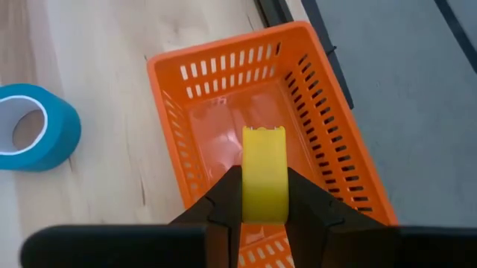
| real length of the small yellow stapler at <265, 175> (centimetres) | 4 |
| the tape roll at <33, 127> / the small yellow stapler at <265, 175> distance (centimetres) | 20 |
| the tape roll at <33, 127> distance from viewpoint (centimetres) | 19 |
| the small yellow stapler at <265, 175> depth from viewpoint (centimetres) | 9 |
